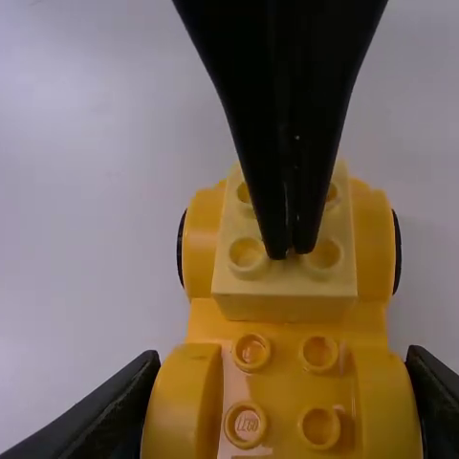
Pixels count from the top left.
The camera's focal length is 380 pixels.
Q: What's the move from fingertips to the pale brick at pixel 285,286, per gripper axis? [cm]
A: You'd move 0.0 cm to the right, 2.6 cm up and 0.1 cm back.
